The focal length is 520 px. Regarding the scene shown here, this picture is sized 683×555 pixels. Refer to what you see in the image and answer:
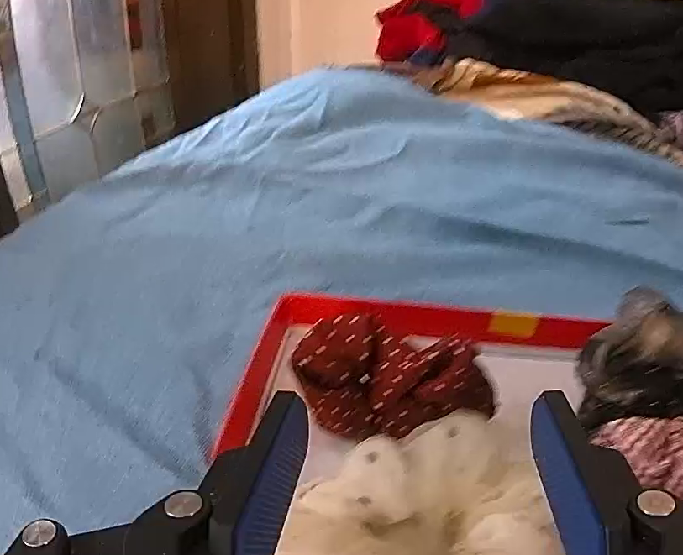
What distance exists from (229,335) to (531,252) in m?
0.220

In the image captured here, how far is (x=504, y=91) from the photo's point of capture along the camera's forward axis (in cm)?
57.0

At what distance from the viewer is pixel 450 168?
0.467m

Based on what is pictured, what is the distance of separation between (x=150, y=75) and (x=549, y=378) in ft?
2.811

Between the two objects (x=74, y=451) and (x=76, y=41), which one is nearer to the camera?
(x=74, y=451)

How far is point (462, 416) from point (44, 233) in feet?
1.252

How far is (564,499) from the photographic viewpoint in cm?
8.5

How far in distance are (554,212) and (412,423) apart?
0.283 meters

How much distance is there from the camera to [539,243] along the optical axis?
362 mm

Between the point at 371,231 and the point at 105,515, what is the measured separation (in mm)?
270

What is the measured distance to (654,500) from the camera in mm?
67

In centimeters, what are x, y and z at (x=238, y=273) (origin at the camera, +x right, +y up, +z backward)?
(-7.0, 0.3, -34.6)

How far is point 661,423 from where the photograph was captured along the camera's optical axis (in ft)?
0.543

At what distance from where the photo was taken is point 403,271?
34.5 cm

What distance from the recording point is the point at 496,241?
370 mm

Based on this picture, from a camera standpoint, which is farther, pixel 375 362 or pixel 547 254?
pixel 547 254

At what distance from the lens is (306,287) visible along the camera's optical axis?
0.331m

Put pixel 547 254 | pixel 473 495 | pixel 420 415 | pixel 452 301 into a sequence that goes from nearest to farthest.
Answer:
pixel 473 495, pixel 420 415, pixel 452 301, pixel 547 254

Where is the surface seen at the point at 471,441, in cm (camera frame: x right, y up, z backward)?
(5.0, -6.5, -19.2)

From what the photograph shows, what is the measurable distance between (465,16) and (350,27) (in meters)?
0.358

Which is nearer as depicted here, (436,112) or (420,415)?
(420,415)

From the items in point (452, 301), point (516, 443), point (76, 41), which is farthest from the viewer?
point (76, 41)

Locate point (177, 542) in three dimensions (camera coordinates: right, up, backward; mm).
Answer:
(-26, -40, -69)
